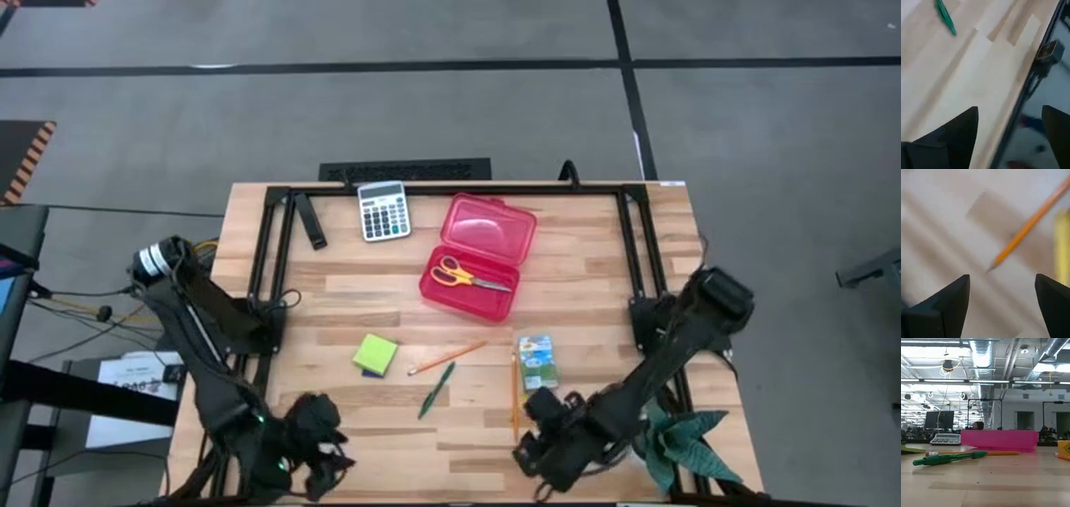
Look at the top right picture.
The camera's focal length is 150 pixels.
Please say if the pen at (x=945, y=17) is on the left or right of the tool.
left

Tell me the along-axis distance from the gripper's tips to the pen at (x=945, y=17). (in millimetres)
approx. 181 millimetres

